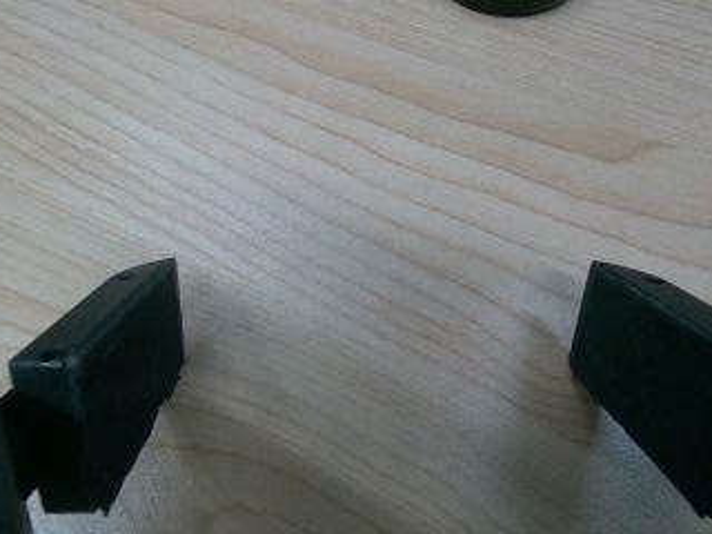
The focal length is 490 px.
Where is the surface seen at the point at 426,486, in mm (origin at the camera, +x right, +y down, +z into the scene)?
(14, 43, 97)

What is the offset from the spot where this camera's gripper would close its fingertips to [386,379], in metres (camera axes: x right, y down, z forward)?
(0.004, 0.018, -0.008)

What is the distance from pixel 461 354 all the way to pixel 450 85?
78mm

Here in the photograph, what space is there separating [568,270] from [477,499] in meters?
0.056

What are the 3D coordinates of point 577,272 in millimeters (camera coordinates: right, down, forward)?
(52, 1, 116)

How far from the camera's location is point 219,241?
116 mm

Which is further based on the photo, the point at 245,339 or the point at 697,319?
the point at 245,339

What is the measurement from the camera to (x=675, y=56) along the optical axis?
0.149 meters

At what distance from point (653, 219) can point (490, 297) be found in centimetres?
4.8

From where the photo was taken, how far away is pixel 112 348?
0.066m

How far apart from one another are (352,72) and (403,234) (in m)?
0.055

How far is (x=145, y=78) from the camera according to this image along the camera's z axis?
13.7 centimetres

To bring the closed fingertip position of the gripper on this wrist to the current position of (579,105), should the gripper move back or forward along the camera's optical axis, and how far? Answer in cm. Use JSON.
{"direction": "forward", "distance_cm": 2.5}

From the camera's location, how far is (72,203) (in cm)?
11.8

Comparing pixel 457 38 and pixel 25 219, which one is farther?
pixel 457 38

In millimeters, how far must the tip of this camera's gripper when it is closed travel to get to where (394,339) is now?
12

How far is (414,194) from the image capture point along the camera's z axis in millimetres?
123

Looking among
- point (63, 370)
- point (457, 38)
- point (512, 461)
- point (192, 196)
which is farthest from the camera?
point (457, 38)

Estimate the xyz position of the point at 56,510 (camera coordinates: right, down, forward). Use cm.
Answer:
(-4.0, 3.3, 6.3)

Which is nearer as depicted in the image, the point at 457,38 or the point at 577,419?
the point at 577,419

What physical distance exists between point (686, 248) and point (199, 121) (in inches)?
5.04

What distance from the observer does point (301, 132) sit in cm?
13.0

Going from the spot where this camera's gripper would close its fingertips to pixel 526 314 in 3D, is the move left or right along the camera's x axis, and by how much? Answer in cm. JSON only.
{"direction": "right", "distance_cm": 3.6}

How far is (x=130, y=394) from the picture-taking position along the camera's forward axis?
0.071 m

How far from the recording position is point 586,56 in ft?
0.483

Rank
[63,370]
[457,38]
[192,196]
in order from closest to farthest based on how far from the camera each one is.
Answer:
[63,370] → [192,196] → [457,38]

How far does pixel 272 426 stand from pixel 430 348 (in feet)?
0.124
